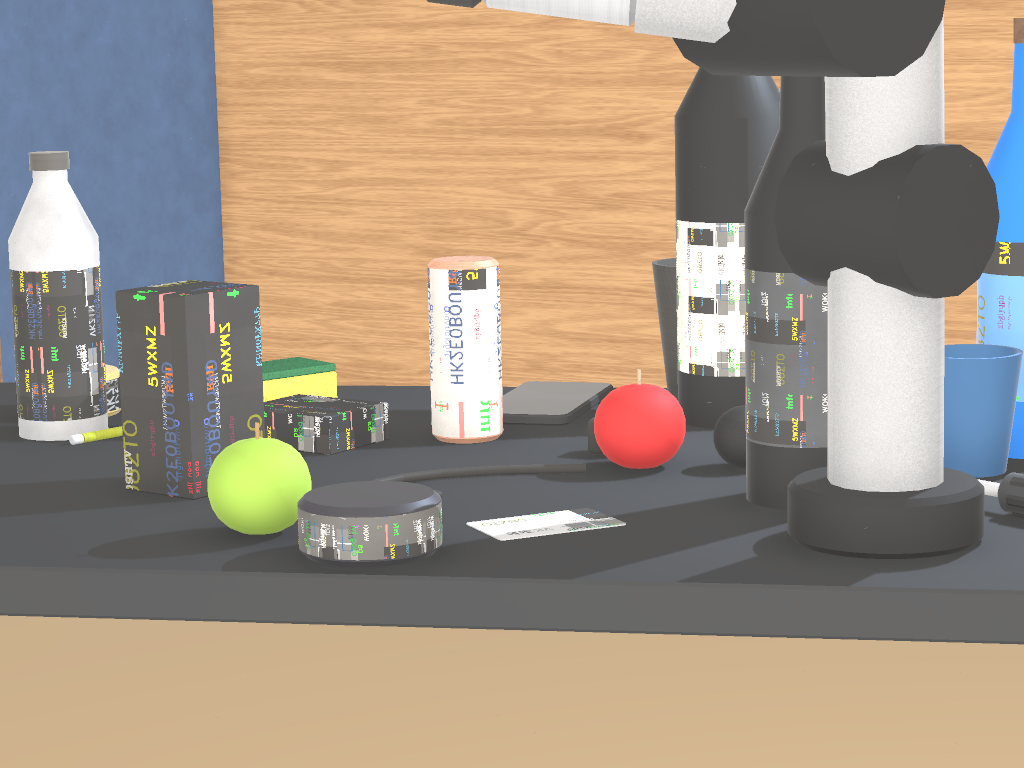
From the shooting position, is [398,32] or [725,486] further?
[398,32]

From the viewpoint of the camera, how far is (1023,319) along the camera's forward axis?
1.613 meters

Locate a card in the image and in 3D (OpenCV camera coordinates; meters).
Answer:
(545, 524), at (0.021, 0.087, 1.455)

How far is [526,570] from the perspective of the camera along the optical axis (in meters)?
1.342

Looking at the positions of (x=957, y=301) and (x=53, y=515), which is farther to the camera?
(x=957, y=301)

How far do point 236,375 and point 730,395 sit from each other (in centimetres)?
39.4

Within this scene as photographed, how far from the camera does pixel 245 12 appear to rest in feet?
17.352

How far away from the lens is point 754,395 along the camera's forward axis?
1.491 meters

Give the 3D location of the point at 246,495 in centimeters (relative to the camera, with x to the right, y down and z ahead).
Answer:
(-16.0, 6.7, 141.9)

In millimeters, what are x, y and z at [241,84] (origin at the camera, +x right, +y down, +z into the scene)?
(-611, -677, 5324)

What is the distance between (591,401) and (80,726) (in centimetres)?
155.1

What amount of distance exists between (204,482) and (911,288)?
0.503 m

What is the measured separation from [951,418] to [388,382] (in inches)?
146.66

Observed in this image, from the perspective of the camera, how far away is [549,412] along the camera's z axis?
180.9 cm

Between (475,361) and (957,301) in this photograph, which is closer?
(475,361)

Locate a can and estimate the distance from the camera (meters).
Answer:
(370, 523), 1.351 meters

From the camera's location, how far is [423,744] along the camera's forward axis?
10.131 ft

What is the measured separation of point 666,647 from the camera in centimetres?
352.4

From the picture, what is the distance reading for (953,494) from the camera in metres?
1.353
